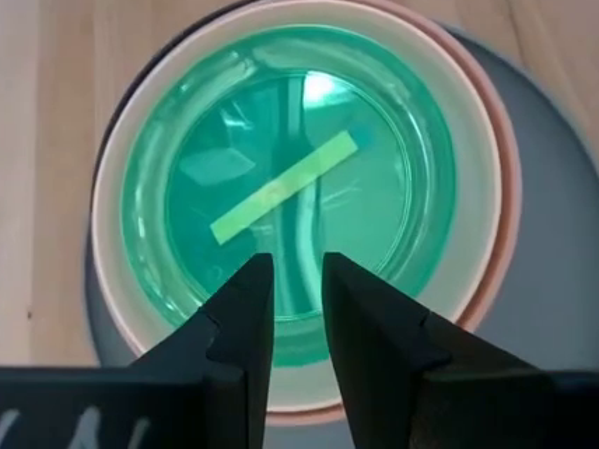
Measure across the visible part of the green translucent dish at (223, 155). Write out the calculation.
Physical span ~ 15.2 cm
Opposite edges: (144, 291), (429, 93)
Span in pixels = sqrt((429 - 144)**2 + (291 - 93)**2) = 347 px
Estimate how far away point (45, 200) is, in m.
0.298
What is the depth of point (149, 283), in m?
0.211
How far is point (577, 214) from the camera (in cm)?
19.6
